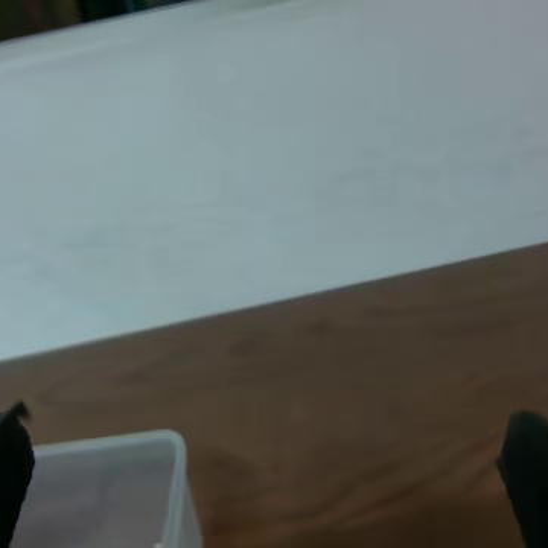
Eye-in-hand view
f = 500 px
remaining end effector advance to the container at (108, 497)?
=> 19.4 cm
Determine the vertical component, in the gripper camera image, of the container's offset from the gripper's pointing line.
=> down by 23.7 cm
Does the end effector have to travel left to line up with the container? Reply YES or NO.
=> YES
